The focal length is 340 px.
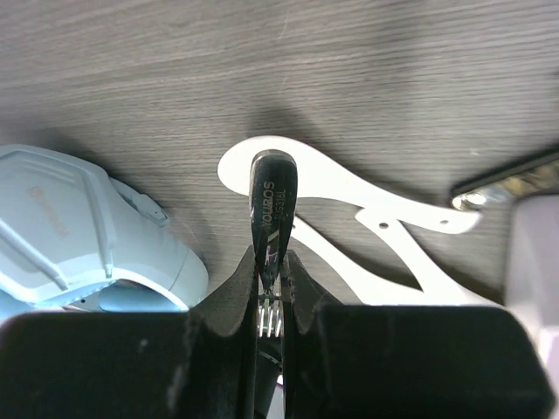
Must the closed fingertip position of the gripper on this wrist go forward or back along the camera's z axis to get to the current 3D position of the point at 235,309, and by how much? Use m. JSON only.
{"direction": "back", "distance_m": 0.069}

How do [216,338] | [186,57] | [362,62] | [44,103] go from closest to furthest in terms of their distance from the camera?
[216,338] < [362,62] < [186,57] < [44,103]

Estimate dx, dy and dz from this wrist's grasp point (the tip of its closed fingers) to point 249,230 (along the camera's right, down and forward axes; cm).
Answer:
(-1.9, -0.5, 9.6)

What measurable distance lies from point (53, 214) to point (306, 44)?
170 mm

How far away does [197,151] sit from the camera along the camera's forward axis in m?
0.208

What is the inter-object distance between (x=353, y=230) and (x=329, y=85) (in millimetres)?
93

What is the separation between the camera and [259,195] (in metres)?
0.105

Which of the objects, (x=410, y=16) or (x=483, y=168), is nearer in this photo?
(x=410, y=16)

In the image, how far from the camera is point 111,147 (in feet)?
0.748

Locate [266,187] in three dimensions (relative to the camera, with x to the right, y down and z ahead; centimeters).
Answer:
(-0.4, -0.7, 10.4)

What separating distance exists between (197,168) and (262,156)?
0.130m

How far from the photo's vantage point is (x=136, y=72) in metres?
0.181

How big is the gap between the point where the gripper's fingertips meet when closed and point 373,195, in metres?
0.066

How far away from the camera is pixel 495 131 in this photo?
0.148 meters

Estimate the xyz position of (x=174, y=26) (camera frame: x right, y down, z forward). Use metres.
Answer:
(-0.049, -0.086, 0.158)

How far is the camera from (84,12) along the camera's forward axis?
0.166m

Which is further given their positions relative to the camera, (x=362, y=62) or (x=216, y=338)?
(x=362, y=62)

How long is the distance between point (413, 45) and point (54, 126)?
0.227m

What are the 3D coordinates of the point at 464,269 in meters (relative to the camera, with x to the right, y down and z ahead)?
(0.113, 0.036, 0.209)

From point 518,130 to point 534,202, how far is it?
3.9cm

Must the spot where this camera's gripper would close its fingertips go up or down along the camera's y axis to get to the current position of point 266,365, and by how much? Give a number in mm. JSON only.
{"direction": "down", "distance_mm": 140}

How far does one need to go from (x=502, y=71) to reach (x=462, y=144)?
0.034 metres

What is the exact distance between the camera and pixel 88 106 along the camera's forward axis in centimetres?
20.9

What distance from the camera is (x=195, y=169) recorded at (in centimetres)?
21.9

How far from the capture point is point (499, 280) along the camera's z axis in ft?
0.682

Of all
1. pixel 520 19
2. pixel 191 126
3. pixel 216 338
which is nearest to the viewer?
pixel 216 338

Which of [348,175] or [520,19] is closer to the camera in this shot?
[520,19]
